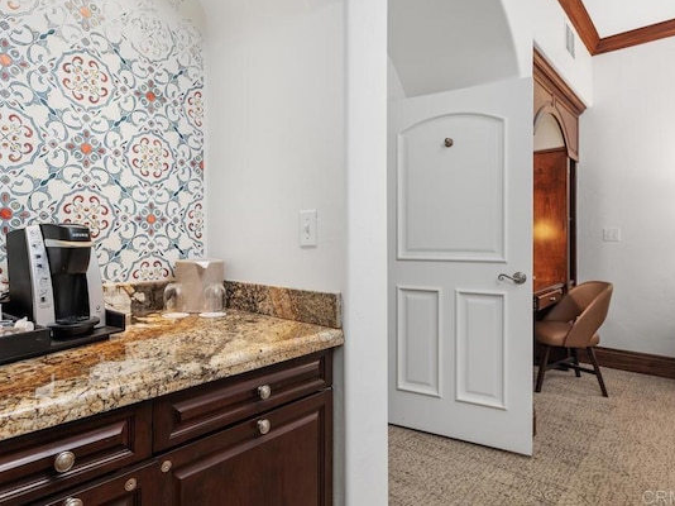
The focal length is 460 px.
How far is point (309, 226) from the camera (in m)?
1.42
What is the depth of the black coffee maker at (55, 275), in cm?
110.6
